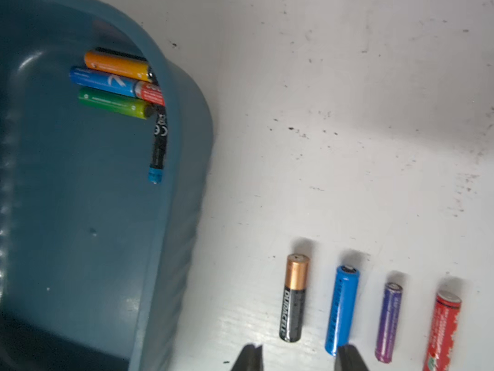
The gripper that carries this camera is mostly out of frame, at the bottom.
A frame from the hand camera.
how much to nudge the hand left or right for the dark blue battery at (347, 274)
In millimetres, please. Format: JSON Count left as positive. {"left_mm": -31}
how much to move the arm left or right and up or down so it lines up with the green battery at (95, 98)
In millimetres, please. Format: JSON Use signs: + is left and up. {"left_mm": 119, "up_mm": 49}
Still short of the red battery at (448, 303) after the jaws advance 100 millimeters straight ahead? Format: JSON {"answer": false}
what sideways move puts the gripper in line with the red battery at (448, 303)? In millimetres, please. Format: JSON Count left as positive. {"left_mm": -86}
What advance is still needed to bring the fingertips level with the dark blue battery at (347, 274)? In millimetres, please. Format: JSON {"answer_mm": 75}
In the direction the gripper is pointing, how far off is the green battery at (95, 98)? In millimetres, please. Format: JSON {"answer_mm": 126}
